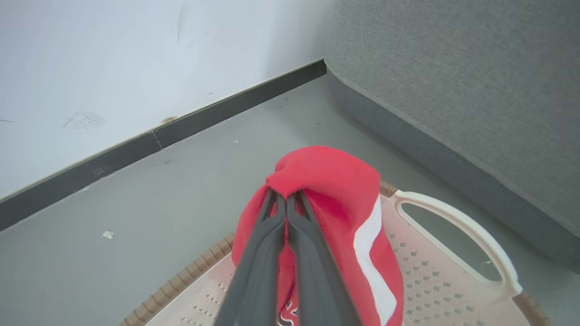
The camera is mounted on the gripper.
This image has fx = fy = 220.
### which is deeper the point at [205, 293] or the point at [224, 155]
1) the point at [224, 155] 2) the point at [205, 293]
1

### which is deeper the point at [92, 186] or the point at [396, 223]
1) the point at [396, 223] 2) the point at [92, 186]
2

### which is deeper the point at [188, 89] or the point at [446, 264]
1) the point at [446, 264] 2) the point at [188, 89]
2

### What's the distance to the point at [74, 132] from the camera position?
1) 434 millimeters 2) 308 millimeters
2

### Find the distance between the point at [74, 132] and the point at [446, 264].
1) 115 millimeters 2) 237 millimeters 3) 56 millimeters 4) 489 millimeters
4

